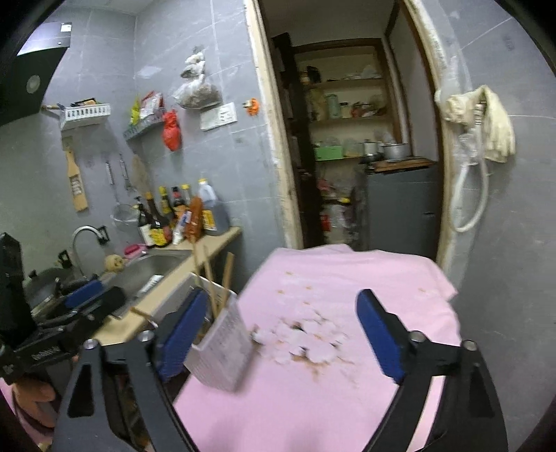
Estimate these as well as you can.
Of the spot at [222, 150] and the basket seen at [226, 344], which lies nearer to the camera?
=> the basket seen at [226, 344]
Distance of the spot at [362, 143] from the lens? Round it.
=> 70 inches
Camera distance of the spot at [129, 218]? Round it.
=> 35 inches
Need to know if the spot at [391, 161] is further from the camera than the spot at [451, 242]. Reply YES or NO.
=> YES
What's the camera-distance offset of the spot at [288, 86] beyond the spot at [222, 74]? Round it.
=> 26 inches
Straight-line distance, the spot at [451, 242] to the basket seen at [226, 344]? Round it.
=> 37 inches
